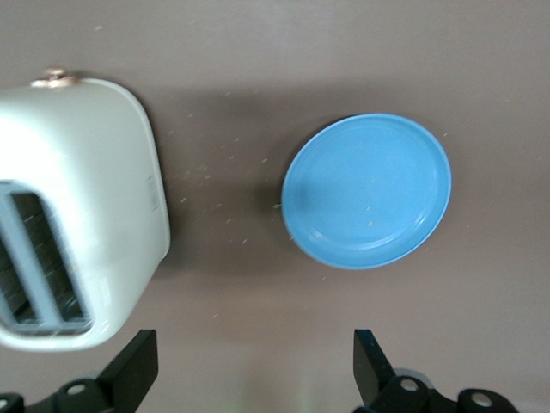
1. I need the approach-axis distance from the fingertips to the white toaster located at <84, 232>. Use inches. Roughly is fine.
Still 4 inches.
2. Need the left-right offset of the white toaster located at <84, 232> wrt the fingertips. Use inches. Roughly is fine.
Probably 5 inches left.
